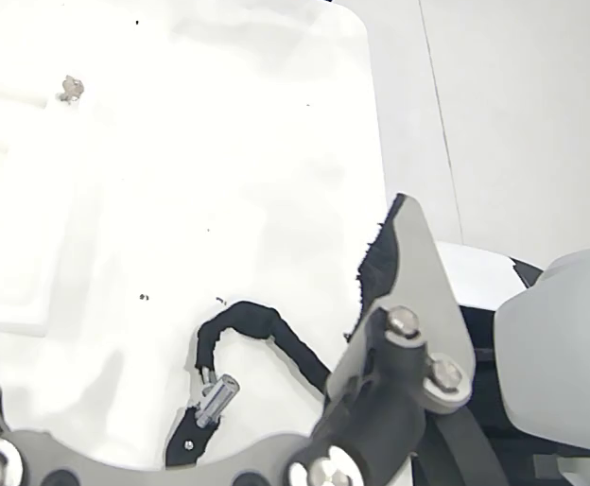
Prompt: Determine whether the small metal key @ column 68, row 90 is positioned at a distance of less than 300 mm from the camera.
Response: No

Prompt: camera to pixel column 566, row 63 longer than camera to pixel column 538, row 232?
Response: Yes

Prompt: Estimate depth: pixel column 38, row 33.
Response: 485 mm

Prompt: Between pixel column 501, row 90 and pixel column 216, row 71, what's closest to the camera?
Response: Pixel column 216, row 71

Prompt: Pixel column 248, row 219 is how far from the camera?
Response: 532 mm

Prompt: Would you say pixel column 72, row 414 lies more than 160 mm from where the camera is?
Response: Yes

